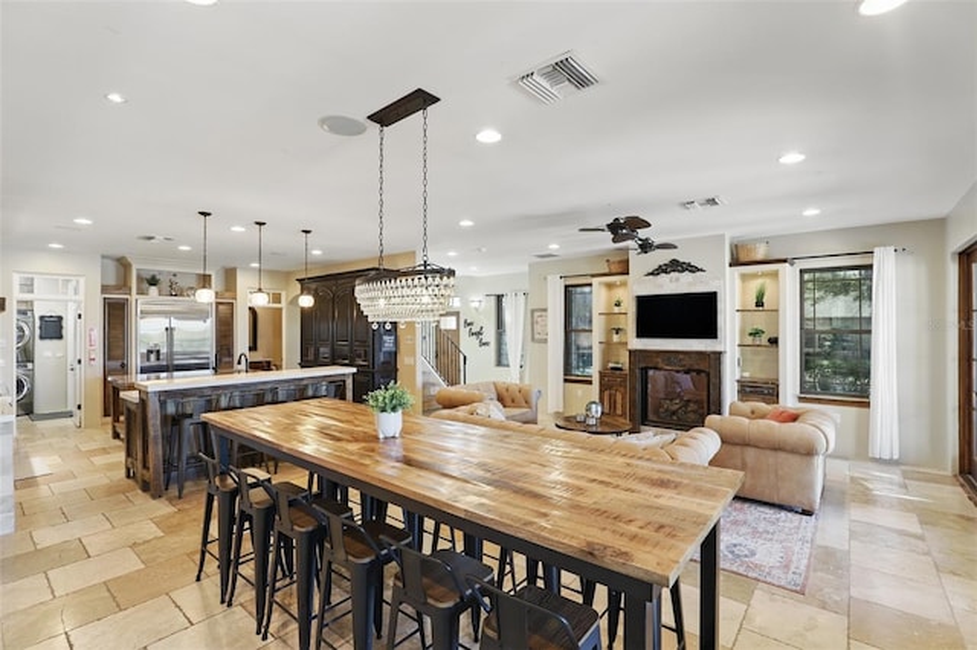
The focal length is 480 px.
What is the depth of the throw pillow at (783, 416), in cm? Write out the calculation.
Edges: (768, 413), (799, 417)
Real size: about 31.5 cm
Size in the image = sqrt((799 - 768)^2 + (417 - 413)^2) = 31 px
Depth = focal length * real size / size in the image = 480 * 31.5 / 31 = 487.7 cm
